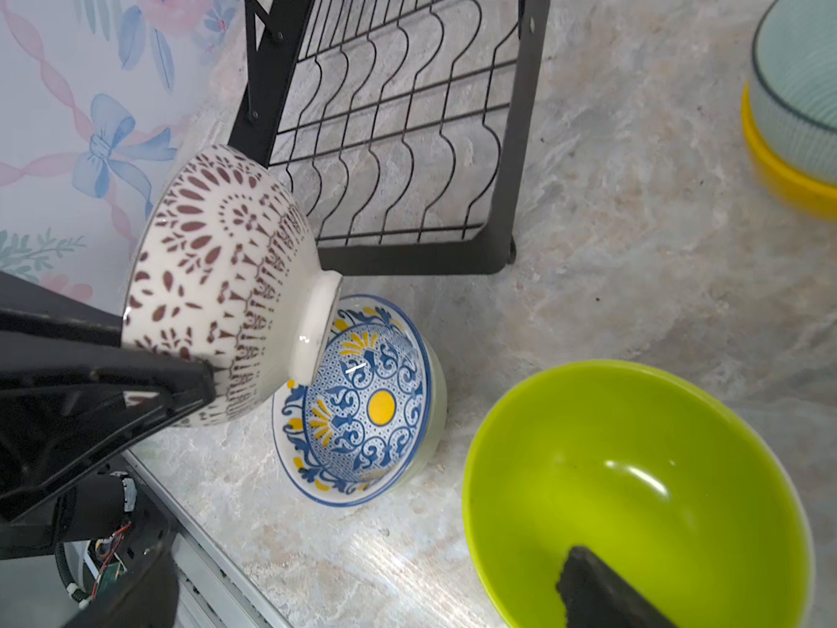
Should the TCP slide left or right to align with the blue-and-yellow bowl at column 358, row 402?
Should be left.
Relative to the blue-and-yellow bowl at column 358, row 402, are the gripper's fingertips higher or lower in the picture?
The gripper's fingertips are lower in the picture.
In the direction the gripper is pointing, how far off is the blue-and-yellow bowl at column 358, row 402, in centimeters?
Approximately 18.6 centimeters.
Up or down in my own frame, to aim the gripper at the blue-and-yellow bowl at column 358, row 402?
It's down.
